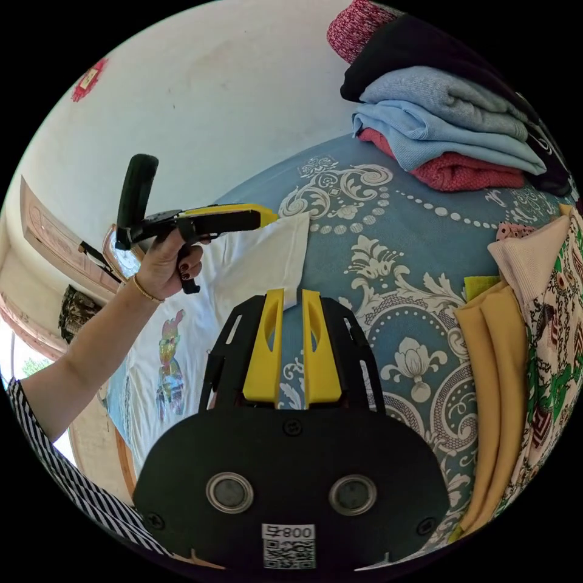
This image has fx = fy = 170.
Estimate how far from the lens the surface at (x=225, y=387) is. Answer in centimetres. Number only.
6

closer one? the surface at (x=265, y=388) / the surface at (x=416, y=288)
surface at (x=265, y=388)

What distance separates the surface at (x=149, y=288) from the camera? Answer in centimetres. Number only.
18

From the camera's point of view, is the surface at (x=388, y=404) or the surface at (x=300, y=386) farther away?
surface at (x=300, y=386)

